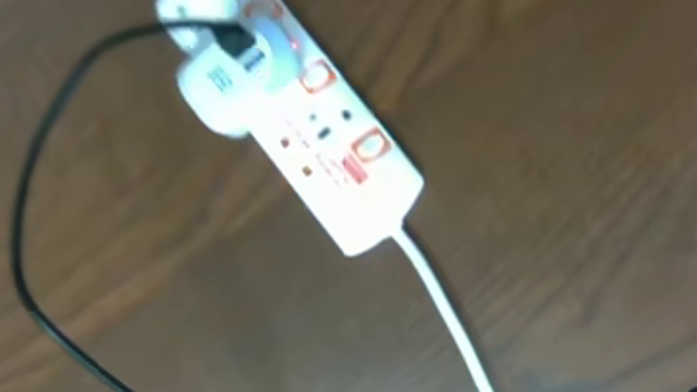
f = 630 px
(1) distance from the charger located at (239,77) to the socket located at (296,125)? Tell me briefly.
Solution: Roughly 0.047 meters.
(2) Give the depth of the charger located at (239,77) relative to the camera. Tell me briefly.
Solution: It's 0.354 meters away.
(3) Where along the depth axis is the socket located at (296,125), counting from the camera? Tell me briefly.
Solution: That's 0.382 meters.
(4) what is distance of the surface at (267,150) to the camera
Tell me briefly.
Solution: Estimated at 0.384 meters.
